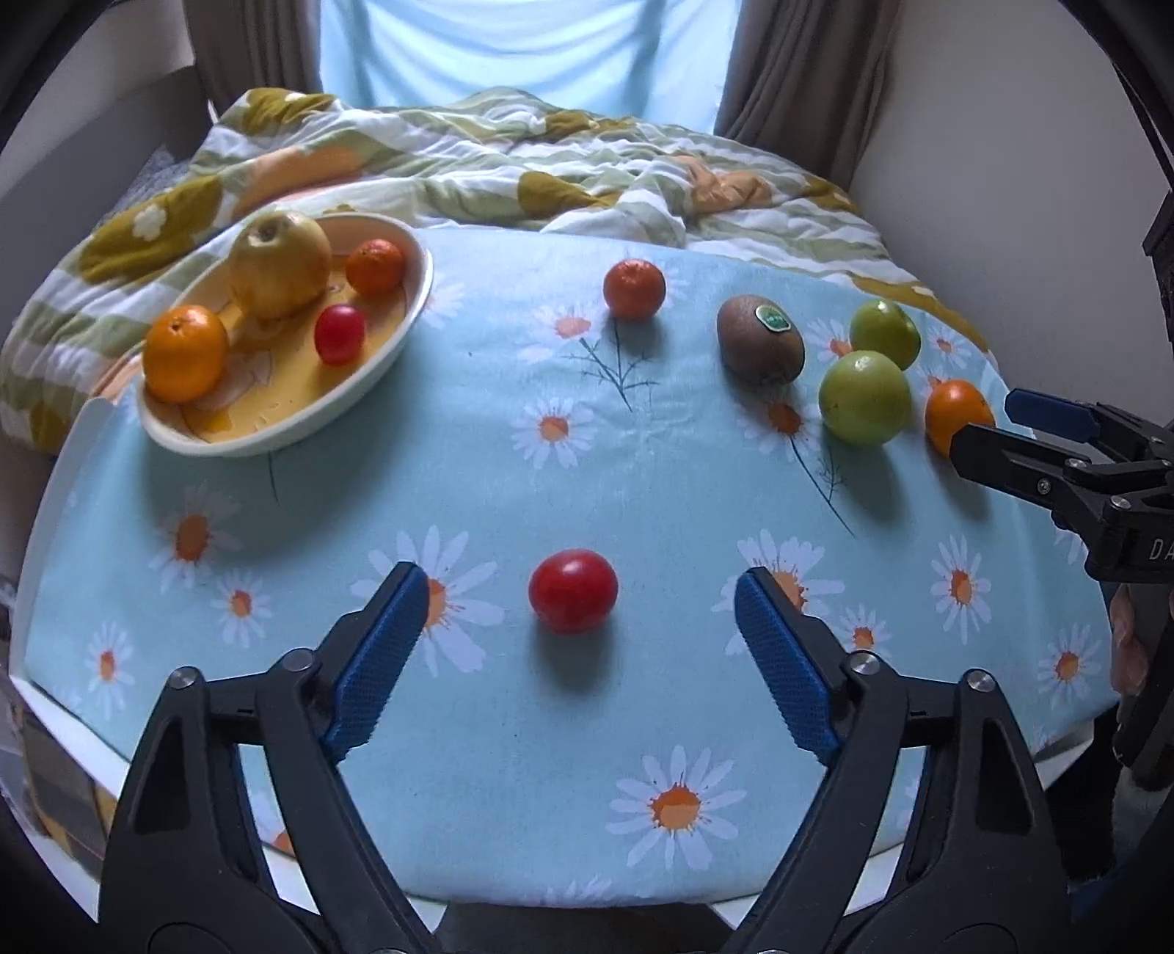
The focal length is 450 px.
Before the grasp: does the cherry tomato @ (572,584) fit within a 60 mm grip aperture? Yes.
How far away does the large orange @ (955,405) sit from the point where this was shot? Around 216 mm.
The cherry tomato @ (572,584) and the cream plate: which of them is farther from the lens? I'd go with the cream plate.
